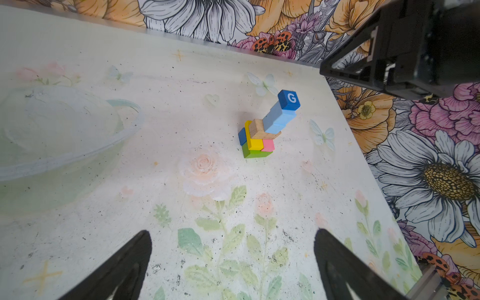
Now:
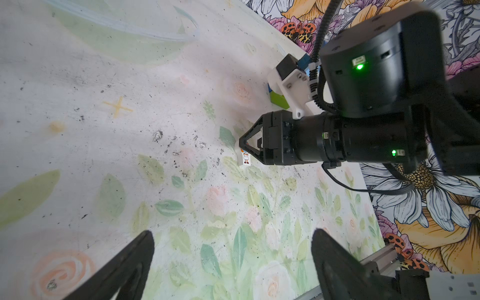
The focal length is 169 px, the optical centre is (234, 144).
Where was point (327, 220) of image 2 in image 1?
hidden
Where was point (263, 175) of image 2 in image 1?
[241, 266]
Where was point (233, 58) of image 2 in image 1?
[190, 126]
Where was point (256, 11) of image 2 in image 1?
[217, 42]
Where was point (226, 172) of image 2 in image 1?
[191, 289]
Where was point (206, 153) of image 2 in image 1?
[162, 277]
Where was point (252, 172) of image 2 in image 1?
[226, 269]
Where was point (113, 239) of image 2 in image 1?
out of view
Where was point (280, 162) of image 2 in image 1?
moved
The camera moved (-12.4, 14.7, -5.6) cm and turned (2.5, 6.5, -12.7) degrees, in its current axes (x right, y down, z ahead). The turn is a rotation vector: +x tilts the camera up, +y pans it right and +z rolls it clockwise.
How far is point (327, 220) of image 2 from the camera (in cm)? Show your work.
Same point in image 1: hidden, so can't triangulate
Depth by eye ≈ 41.9 cm
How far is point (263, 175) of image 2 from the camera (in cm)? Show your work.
Same point in image 1: (241, 266)
Lens distortion: small, but non-square pixels can throw off triangulation
Depth by eye ≈ 33.8 cm
